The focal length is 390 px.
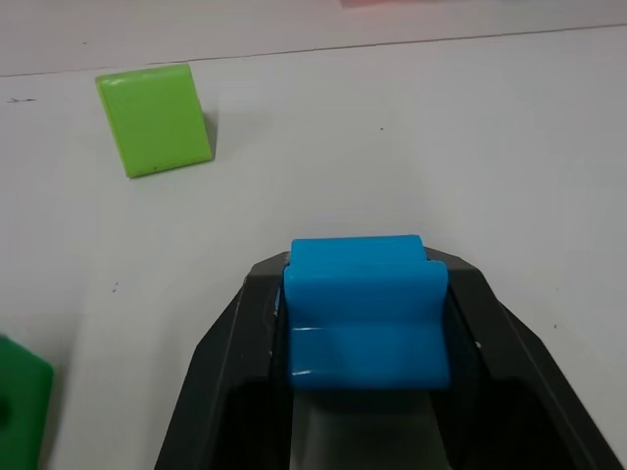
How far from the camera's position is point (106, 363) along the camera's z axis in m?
0.091

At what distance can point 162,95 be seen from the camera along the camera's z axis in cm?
12.3

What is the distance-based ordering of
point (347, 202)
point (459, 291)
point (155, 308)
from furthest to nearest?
point (347, 202) > point (155, 308) > point (459, 291)

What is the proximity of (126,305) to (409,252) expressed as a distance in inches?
2.92

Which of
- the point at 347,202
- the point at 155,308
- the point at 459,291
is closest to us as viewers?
the point at 459,291

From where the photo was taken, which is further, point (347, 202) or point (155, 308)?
point (347, 202)

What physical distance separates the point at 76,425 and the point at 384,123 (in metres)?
0.132

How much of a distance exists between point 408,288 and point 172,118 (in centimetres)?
9.8

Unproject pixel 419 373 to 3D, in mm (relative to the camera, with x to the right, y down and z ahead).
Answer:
(19, 25, 68)

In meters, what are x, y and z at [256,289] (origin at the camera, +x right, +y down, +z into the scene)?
(-0.010, 0.010, 0.069)

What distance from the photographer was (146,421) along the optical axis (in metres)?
0.082

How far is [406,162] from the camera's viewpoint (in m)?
0.133

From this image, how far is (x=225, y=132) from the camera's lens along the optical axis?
0.478ft

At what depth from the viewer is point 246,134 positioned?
14.5 cm

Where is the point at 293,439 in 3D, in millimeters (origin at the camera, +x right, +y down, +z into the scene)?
(-4, 42, 78)

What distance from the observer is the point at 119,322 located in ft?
0.320

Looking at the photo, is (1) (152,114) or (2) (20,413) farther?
(1) (152,114)

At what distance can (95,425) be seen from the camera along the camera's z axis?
8.2 centimetres

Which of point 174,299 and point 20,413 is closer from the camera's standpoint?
point 20,413

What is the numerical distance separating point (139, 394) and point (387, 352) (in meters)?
0.057

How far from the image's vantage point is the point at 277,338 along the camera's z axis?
63 mm
